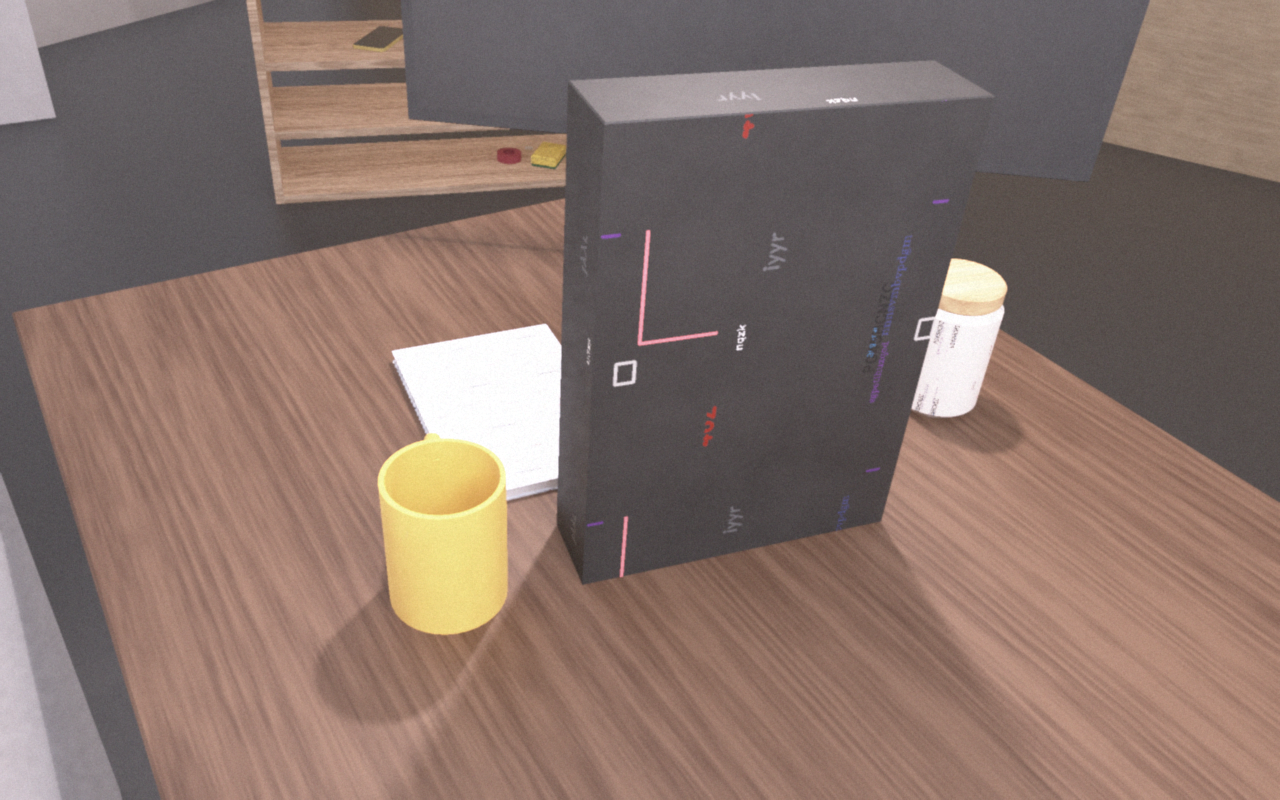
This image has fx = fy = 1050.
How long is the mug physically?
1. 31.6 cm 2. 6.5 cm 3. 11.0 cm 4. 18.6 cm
3
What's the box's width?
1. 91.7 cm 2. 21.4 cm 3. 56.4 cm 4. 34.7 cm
2
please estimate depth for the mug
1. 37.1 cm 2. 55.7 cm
2
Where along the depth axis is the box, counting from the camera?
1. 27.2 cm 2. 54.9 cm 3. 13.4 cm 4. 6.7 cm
2
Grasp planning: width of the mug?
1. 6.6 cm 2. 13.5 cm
1
